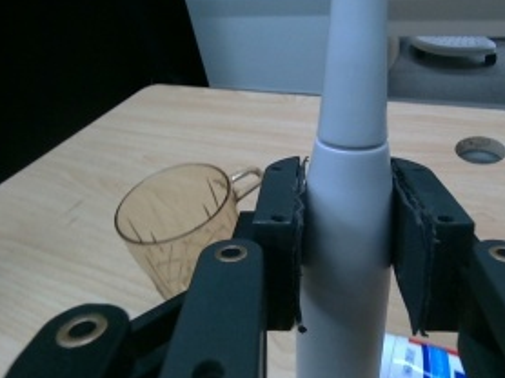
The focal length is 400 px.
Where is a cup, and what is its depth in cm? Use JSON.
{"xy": [175, 215], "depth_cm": 29.3}
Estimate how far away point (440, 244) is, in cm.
7.2
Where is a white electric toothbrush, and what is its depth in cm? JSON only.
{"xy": [346, 258], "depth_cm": 9.2}
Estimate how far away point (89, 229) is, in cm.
40.4
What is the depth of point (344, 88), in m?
0.085
